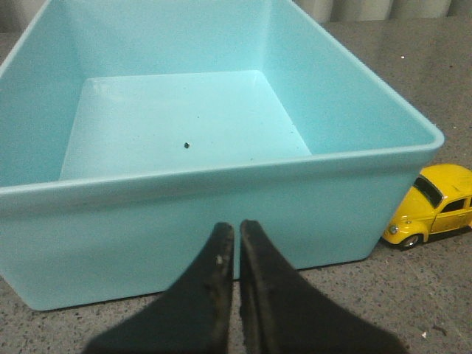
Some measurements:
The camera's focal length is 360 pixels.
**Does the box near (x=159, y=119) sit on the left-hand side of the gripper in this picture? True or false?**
true

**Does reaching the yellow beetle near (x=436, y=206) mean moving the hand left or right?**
right

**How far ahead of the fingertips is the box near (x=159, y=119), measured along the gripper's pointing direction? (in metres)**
0.259 m

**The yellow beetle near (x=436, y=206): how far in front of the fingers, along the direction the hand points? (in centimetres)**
12.6 cm

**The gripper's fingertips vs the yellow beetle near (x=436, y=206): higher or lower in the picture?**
lower

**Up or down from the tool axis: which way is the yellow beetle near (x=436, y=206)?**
down

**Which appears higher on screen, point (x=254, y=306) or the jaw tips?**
the jaw tips

